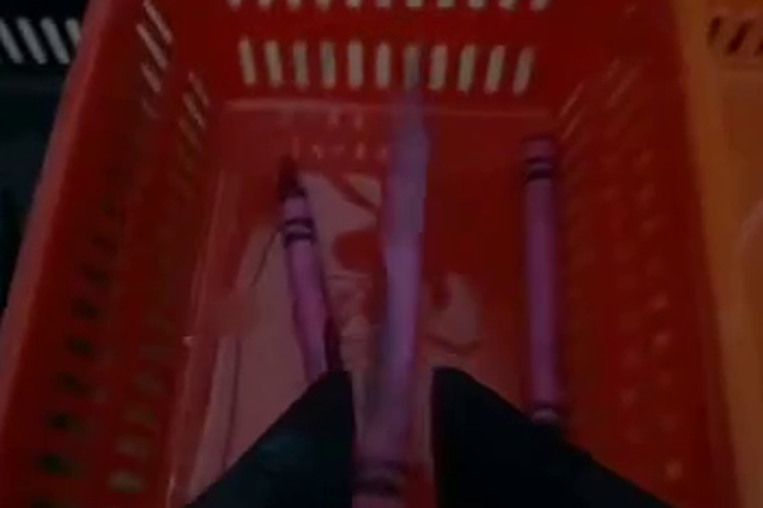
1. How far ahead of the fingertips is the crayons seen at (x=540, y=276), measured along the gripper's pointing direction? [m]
Looks like 0.058 m.
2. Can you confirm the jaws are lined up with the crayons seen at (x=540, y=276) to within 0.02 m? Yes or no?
No.
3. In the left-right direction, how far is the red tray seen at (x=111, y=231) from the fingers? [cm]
That's 5.3 cm left.
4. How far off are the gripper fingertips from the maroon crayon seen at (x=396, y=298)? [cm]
The maroon crayon seen at (x=396, y=298) is 5.7 cm away.
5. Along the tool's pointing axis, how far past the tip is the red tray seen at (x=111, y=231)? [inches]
Approx. 1.5 in.
